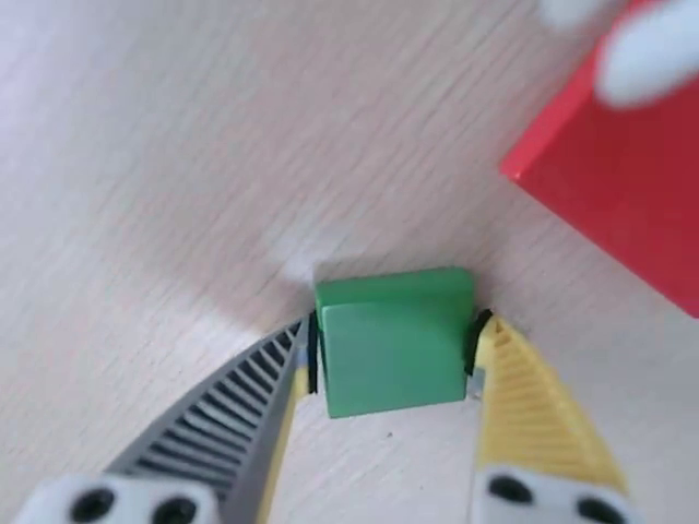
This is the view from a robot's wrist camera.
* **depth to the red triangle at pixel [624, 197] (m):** 0.11
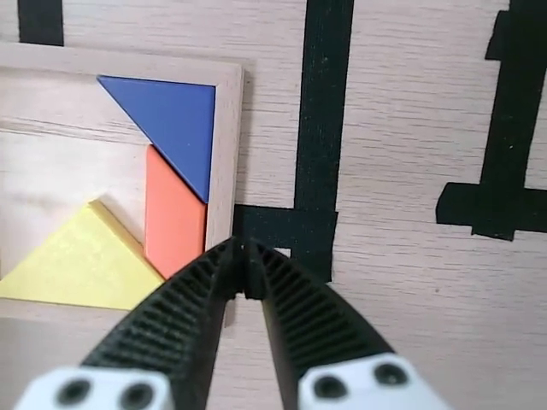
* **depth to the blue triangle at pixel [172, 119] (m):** 0.16
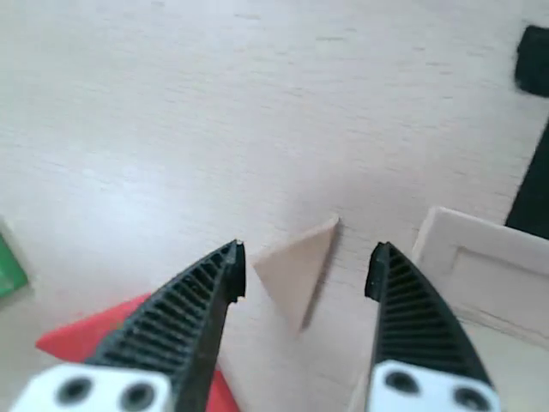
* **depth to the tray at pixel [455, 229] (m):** 0.13
